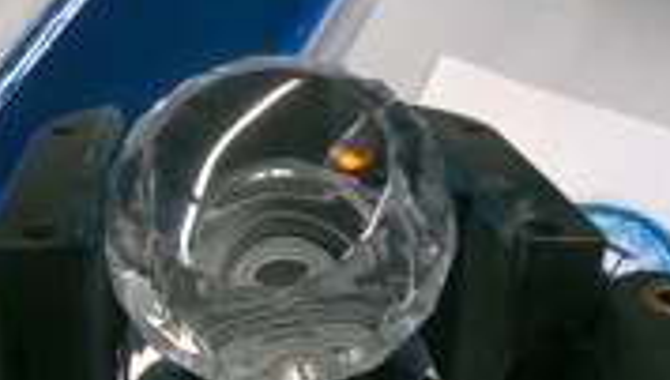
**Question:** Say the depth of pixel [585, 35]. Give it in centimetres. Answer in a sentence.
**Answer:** From the lens, pixel [585, 35] is about 27.7 cm away.

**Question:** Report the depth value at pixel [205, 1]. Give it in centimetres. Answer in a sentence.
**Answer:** The camera sees pixel [205, 1] at a depth of 26.5 cm.

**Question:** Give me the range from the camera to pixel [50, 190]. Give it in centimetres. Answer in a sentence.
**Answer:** The z-distance from the camera to pixel [50, 190] is 8.5 cm.

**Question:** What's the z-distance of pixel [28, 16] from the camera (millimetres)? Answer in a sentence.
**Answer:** The depth of pixel [28, 16] is 278 mm.

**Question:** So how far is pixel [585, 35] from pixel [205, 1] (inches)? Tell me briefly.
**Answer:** Straight-line distance, pixel [585, 35] to pixel [205, 1]: 4.8 in.

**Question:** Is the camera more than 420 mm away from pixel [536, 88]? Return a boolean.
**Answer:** false

